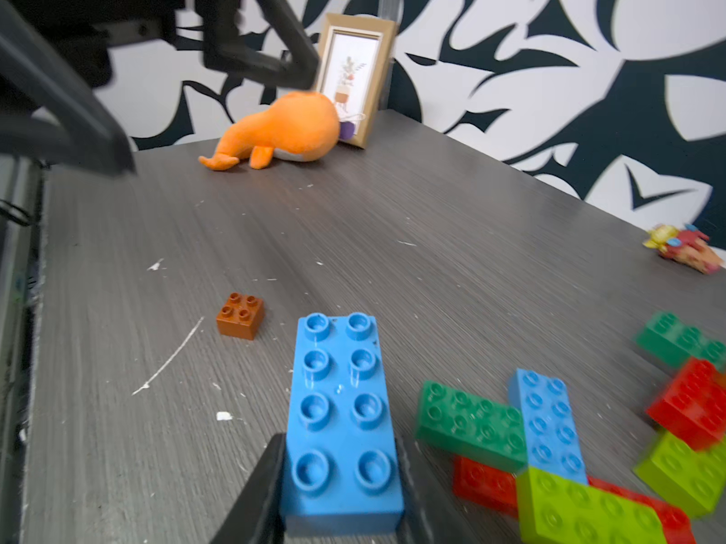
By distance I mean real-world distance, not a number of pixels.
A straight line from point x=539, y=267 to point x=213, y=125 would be 67.0 centimetres long.
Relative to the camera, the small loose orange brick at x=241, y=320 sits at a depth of 25.6 centimetres.
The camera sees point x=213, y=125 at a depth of 64.8 centimetres.
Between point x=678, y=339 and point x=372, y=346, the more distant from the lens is point x=678, y=339.
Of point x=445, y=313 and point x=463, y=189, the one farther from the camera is point x=463, y=189.
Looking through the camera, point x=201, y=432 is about 20.8 centimetres away.
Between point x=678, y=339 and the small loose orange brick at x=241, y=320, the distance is 36.2 centimetres.
